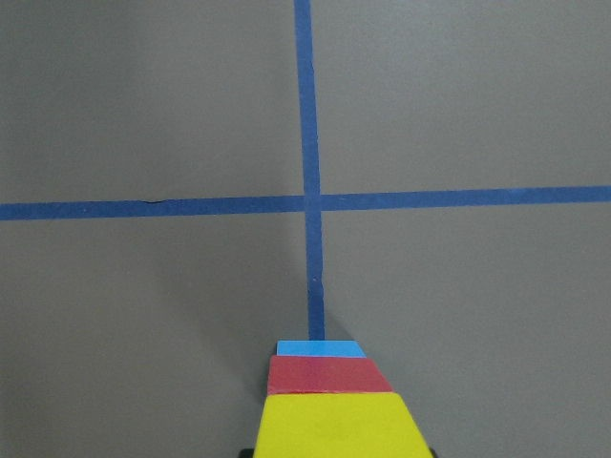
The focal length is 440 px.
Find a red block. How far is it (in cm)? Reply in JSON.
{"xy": [293, 374], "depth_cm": 20.2}
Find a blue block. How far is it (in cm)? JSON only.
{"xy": [345, 348], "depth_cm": 25.8}
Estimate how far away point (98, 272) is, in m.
0.269
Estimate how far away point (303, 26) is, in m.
0.270
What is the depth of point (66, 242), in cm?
26.8
